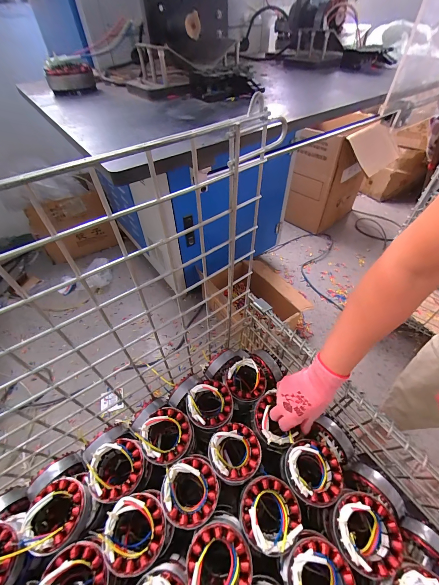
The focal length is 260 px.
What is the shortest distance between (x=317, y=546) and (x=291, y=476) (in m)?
0.080

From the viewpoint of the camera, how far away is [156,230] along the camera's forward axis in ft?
3.322

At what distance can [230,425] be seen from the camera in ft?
1.502

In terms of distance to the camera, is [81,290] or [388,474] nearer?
[388,474]

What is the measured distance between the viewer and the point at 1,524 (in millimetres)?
375

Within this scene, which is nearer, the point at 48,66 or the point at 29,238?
the point at 48,66

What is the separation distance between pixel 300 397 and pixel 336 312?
79.9 cm

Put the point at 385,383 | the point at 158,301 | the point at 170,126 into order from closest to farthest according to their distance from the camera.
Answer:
1. the point at 170,126
2. the point at 385,383
3. the point at 158,301

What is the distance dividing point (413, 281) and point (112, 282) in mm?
1230

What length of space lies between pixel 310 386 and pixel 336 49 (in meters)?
0.785

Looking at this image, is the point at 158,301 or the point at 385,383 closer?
the point at 385,383

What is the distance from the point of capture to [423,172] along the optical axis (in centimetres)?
141.3

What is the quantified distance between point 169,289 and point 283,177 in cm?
68.4

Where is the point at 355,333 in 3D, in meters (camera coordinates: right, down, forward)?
(0.185, 0.055, 0.347)

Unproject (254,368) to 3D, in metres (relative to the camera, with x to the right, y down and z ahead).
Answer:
(0.075, 0.163, 0.552)

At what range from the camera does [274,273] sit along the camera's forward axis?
1.215 metres

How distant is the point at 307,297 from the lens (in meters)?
1.151

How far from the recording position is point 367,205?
5.349 ft

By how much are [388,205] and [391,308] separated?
1613 millimetres

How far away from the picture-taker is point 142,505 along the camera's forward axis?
378mm

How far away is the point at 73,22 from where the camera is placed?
2.259ft

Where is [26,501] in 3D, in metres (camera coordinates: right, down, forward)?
(-0.328, 0.354, 0.434)

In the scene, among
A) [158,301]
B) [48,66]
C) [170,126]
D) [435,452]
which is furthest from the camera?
[158,301]
